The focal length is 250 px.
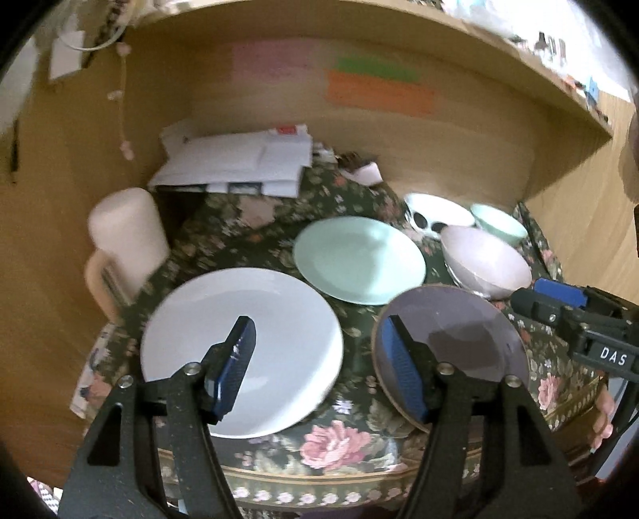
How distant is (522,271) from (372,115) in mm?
364

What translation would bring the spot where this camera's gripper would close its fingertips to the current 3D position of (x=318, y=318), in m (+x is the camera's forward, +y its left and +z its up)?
(0.111, 0.001, -0.026)

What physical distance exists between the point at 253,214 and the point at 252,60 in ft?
0.929

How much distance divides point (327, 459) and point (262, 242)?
293 millimetres

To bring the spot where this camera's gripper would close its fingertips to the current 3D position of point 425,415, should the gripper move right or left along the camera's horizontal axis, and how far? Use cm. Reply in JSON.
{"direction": "right", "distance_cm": 3.2}

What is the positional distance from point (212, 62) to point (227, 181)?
0.283 m

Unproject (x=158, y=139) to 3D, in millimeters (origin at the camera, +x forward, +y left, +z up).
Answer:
(272, 236, 175)

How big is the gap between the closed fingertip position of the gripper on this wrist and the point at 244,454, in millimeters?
144

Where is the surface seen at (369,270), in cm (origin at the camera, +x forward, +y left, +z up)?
(32.9, -6.8, -1.6)

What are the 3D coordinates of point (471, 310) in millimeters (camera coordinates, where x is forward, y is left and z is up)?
(242, -177, -61)

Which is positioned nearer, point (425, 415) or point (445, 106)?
point (425, 415)

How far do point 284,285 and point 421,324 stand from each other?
0.520 ft

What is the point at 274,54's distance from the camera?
307 millimetres

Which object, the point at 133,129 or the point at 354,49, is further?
the point at 354,49

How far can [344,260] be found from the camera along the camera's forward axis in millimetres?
343

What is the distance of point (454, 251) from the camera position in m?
0.337

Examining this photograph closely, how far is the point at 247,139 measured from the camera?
0.321m

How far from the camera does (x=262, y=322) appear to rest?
0.807 feet

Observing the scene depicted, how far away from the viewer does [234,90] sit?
1.134 feet

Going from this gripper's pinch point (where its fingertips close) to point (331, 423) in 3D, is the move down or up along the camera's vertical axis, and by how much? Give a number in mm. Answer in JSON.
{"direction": "down", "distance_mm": 104}

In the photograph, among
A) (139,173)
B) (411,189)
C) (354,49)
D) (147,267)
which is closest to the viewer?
(147,267)

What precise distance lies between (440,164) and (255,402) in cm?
50.9

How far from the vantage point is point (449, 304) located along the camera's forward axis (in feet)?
0.831

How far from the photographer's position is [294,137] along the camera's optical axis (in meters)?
0.329

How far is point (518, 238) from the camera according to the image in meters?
0.355

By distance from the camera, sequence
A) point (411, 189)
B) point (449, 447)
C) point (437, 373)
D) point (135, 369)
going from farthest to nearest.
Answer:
point (411, 189), point (135, 369), point (437, 373), point (449, 447)

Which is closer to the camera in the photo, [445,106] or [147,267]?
[147,267]
